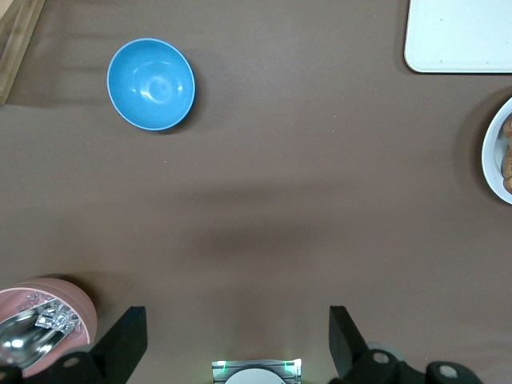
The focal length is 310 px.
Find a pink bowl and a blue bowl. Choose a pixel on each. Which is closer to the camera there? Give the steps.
Pink bowl: at (13, 298), depth ≈ 56.6 cm
Blue bowl: at (150, 76), depth ≈ 50.2 cm
Comparison: 50.2 < 56.6
Closer: blue bowl
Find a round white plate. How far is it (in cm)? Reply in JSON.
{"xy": [494, 140], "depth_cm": 52.3}
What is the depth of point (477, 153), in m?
0.555
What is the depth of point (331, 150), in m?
0.549
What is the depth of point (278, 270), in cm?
60.7
